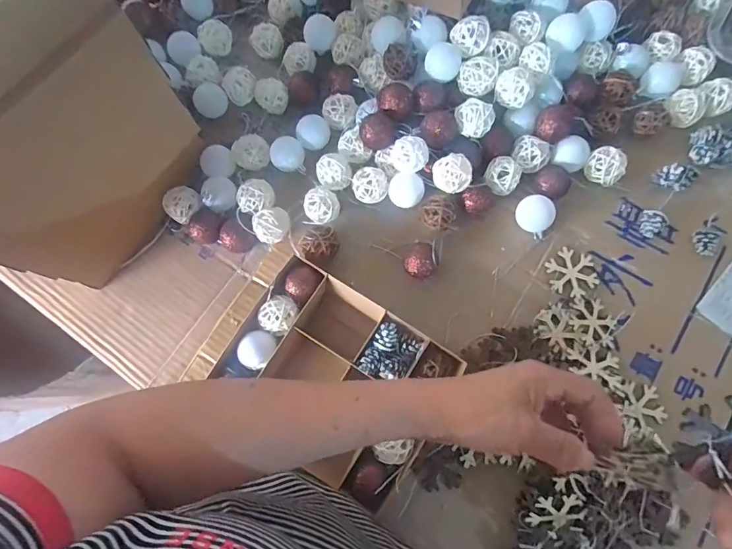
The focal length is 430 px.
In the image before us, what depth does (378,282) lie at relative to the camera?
464 mm

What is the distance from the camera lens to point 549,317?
1.447 ft

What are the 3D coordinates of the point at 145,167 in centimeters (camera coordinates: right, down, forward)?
(-20.2, -9.8, 39.3)

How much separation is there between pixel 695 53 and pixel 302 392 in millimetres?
541

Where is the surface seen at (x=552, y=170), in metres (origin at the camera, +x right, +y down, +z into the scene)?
(0.197, -0.109, 0.451)

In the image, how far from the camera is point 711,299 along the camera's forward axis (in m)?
0.44

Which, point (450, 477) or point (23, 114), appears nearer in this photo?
point (23, 114)

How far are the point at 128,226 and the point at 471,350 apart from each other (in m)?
0.37

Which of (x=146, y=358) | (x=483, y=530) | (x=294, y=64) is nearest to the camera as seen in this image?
(x=483, y=530)

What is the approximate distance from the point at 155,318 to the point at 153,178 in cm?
15.0

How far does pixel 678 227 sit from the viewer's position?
1.502 ft

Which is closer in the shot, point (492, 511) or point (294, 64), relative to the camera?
point (492, 511)

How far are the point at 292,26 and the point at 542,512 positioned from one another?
579 mm

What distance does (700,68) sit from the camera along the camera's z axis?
0.46m

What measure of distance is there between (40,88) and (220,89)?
26.4 cm

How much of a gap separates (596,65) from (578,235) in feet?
0.62

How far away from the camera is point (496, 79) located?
17.51 inches

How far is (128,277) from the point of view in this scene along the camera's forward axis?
18.83 inches

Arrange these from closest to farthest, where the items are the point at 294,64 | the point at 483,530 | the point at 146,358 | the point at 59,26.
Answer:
the point at 59,26 → the point at 483,530 → the point at 146,358 → the point at 294,64

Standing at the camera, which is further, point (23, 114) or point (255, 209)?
point (255, 209)

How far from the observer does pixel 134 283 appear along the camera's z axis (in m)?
0.47

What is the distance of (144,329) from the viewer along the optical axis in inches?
18.11

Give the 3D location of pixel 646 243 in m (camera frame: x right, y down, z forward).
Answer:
(0.301, -0.034, 0.461)
